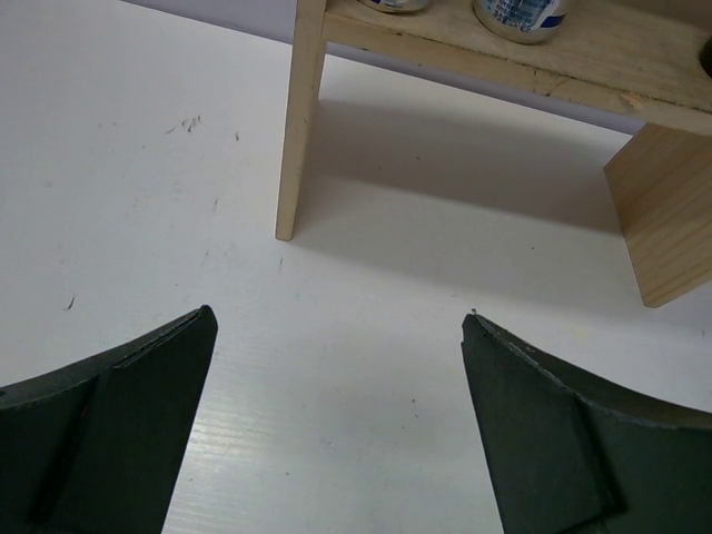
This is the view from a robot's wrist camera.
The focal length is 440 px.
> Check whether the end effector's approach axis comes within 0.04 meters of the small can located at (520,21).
No
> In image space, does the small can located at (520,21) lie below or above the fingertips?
Above
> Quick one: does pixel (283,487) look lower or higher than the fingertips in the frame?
Lower
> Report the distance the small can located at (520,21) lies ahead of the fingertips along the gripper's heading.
6.7 inches
